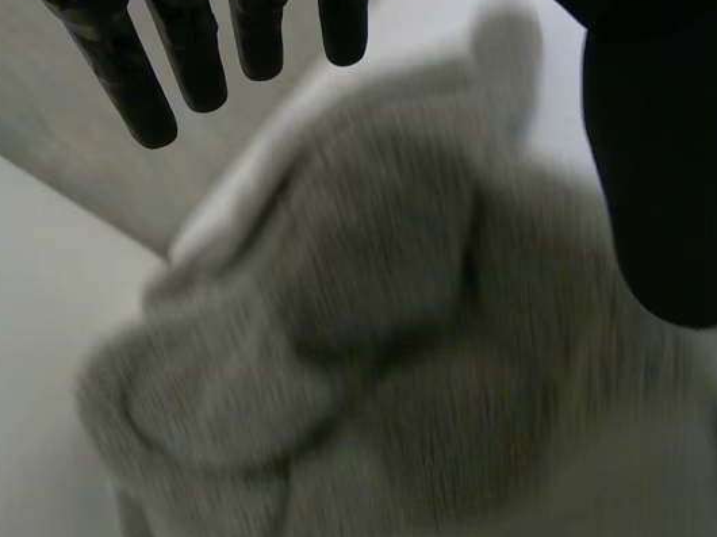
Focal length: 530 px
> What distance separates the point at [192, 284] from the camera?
25.3 centimeters
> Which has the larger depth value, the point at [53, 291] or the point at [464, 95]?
the point at [53, 291]
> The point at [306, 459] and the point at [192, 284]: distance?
10.5 centimeters
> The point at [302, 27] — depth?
55.4 centimeters
